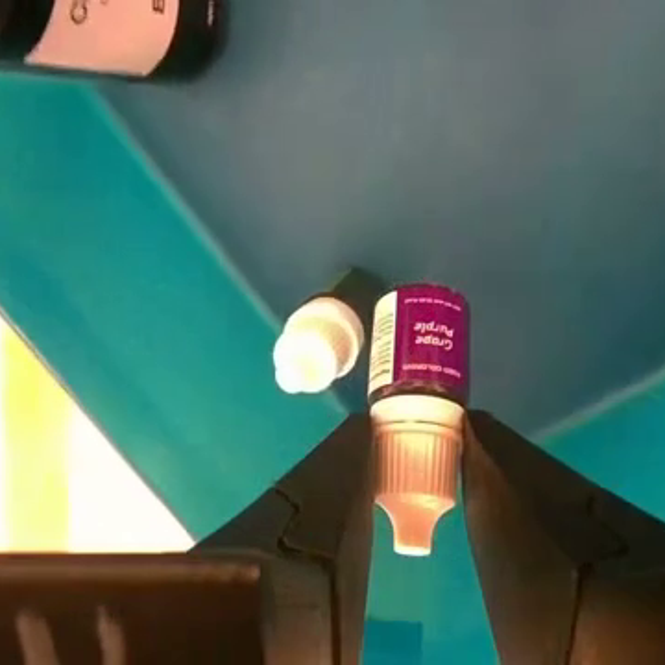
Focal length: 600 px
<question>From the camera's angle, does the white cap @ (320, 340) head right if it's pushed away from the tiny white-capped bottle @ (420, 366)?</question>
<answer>No.</answer>
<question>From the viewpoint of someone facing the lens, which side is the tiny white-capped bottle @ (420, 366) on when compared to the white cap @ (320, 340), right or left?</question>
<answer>Left.</answer>
